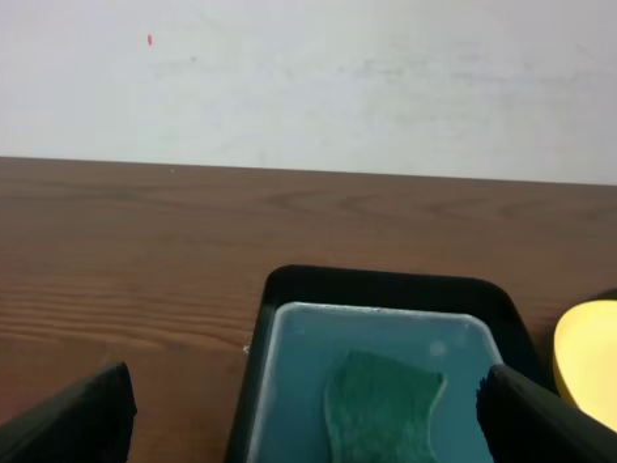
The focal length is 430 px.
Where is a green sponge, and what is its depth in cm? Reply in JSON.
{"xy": [381, 393], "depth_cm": 25.5}
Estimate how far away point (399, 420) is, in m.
0.241
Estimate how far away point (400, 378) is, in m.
0.263
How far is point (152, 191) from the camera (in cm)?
53.5
